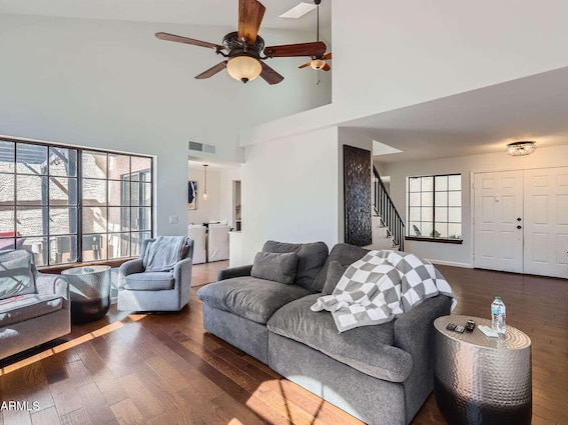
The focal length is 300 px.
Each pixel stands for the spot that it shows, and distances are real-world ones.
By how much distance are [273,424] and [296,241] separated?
289 centimetres

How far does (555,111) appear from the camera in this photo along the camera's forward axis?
336 centimetres

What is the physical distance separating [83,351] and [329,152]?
3.50m

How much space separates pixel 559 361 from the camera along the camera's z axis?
254 centimetres

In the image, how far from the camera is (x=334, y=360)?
2.04 meters

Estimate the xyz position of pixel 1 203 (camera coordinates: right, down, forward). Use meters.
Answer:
(-3.17, -0.10, 3.45)

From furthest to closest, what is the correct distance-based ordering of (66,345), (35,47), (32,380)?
(35,47) → (66,345) → (32,380)

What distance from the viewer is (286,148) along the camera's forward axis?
4.75m

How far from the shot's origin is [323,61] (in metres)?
4.75

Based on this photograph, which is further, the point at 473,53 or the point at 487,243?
the point at 487,243

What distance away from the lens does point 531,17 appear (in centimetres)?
246

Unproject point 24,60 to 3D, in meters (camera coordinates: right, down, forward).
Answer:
(-2.91, -1.71, 3.46)

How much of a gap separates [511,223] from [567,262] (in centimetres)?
104

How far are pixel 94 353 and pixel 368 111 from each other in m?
3.73

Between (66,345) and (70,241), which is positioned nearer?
(66,345)

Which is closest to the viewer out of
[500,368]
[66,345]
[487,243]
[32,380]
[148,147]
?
[500,368]

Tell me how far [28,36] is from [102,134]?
1.22 m

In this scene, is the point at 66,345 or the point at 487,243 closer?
the point at 66,345

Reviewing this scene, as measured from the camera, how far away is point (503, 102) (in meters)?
3.06

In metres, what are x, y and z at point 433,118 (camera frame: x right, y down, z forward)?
(1.81, -1.14, 3.63)

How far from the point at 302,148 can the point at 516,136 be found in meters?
3.27

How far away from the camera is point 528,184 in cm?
559

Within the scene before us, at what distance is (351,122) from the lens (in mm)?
3810
